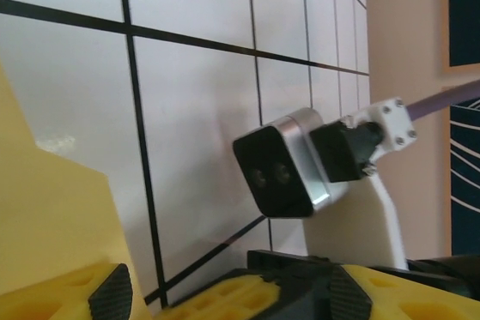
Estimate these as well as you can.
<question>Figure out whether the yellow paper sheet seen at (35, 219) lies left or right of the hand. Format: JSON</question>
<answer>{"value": "left"}</answer>
